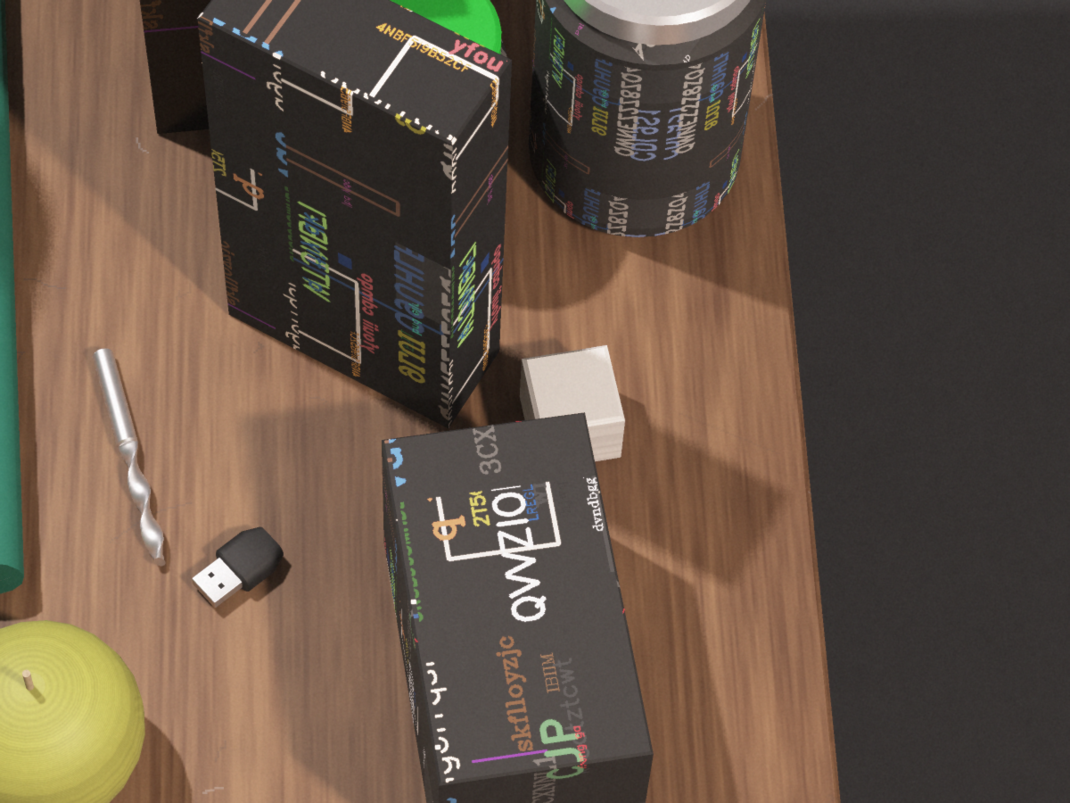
Between pixel (1012,37) and the plug at (239,566), the more distant from the lens is pixel (1012,37).
Between pixel (110,48) and the box at (513,616), the more distant from the lens is pixel (110,48).
In this image, the depth of the block at (576,393) is roughly 1.090 meters.
